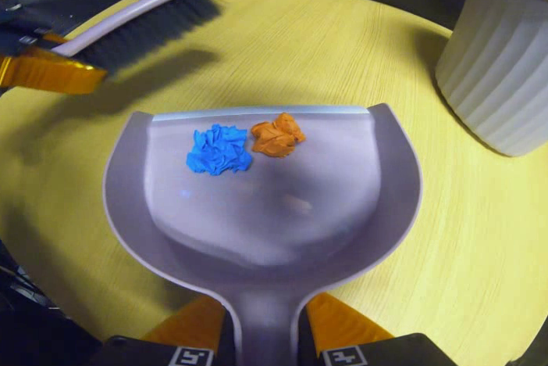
[request] What is the true 3D distance from the orange scrap @ (276, 134) to the dustpan @ (265, 194)?
[reply] 44 millimeters
[request] will need to grip the blue scrap @ (220, 149), how wide is it
[reply] 39 millimeters
